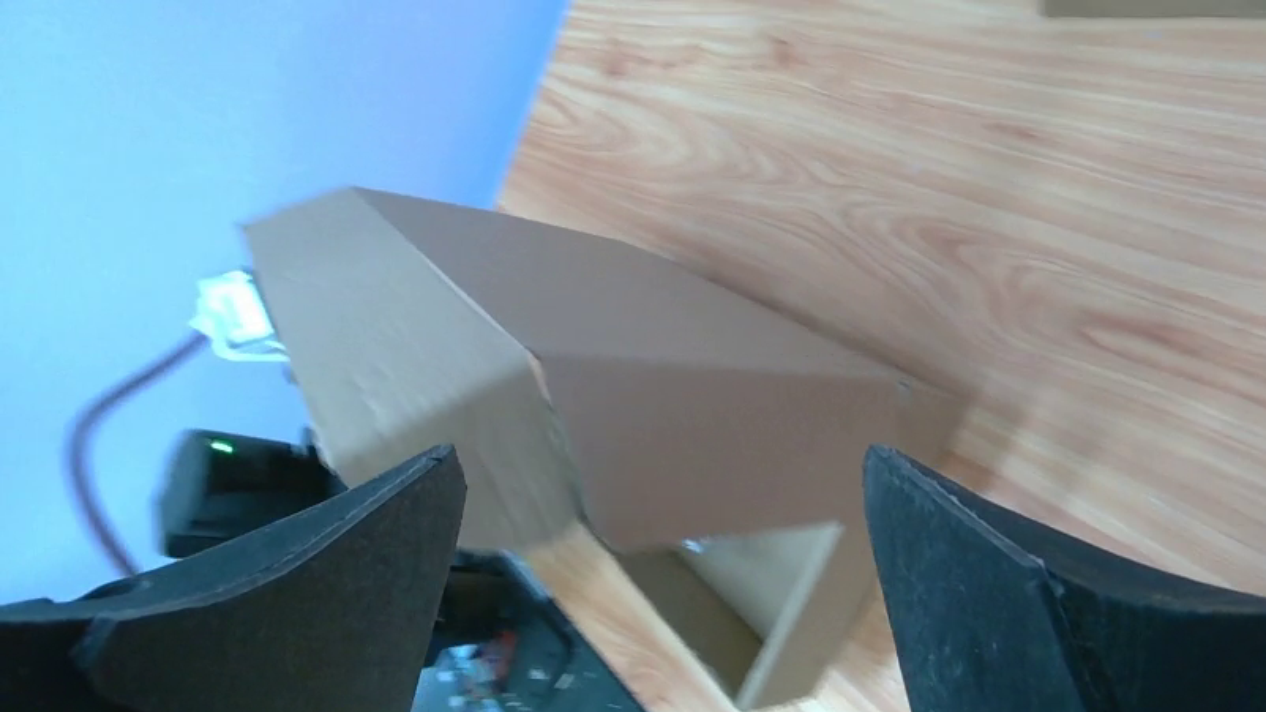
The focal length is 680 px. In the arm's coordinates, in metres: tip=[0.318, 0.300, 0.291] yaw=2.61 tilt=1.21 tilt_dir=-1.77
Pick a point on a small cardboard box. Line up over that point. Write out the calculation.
Small cardboard box: pixel (647, 411)
Where the gripper would land: (1012, 489)
Error right in the picture ~ -0.038 m
Error up in the picture ~ 0.019 m
Picture right, in the arm's axes = (cos(yaw), sin(yaw)) = (cos(2.61), sin(2.61)) = (-0.862, 0.507)
Picture up, in the arm's axes = (-sin(yaw), cos(yaw)) = (-0.507, -0.862)
Move = error right * picture right + error up * picture up = -0.038 * (-0.862, 0.507) + 0.019 * (-0.507, -0.862) = (0.023, -0.036) m
Goal = tip + move = (0.318, 0.300) + (0.023, -0.036) = (0.341, 0.264) m
Distance to move = sqrt(0.023**2 + (-0.036)**2) = 0.043 m
Already lined up (within 0.02 m)? 0.043 >= 0.02, so no
